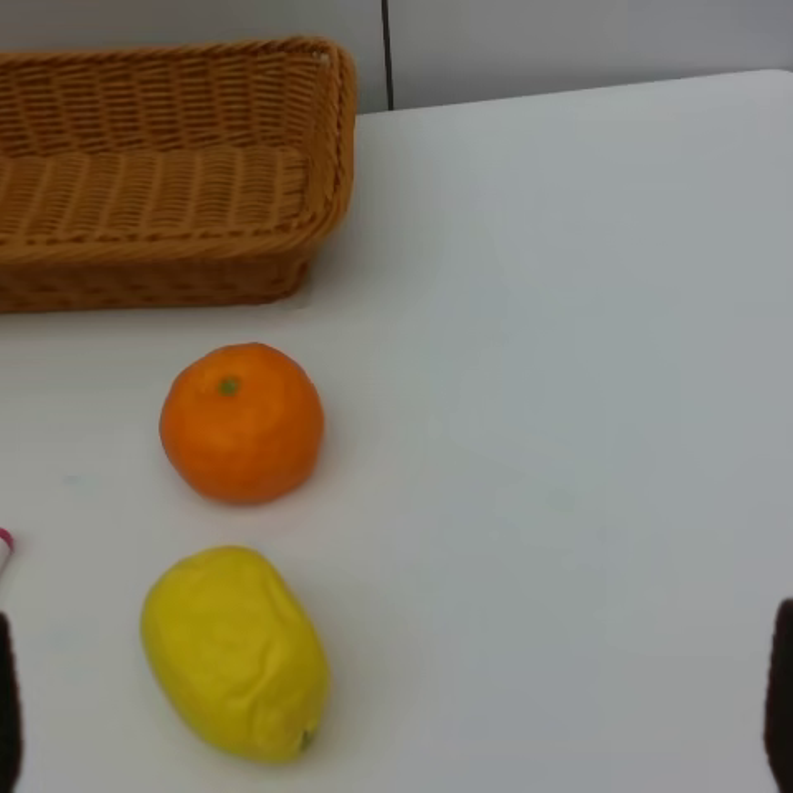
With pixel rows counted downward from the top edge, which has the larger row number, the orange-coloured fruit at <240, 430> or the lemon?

The lemon.

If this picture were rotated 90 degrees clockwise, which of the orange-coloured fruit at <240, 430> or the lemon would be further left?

The lemon.

